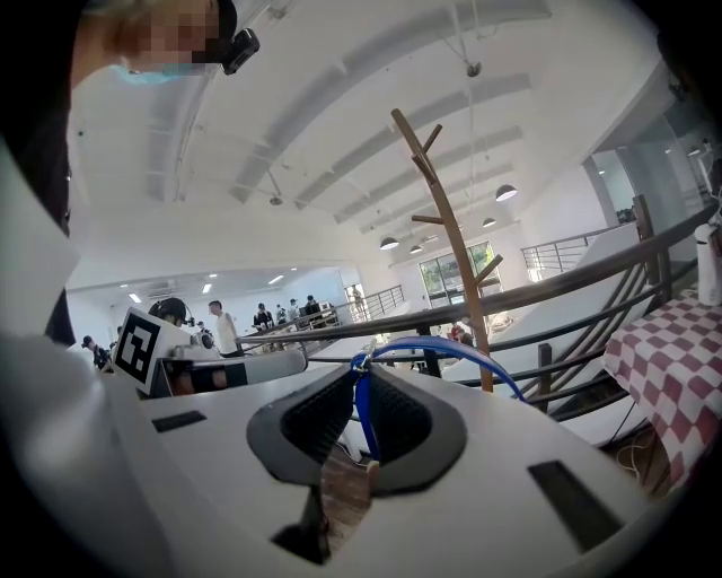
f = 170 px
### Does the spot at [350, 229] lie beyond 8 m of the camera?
Nope.

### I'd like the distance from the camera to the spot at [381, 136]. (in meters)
About 2.51 m.

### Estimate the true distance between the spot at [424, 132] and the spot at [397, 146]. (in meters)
Roughly 0.59 m in a straight line.

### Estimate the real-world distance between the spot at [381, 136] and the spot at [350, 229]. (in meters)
Approximately 3.05 m.

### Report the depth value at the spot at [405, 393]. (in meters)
Roughly 0.07 m.

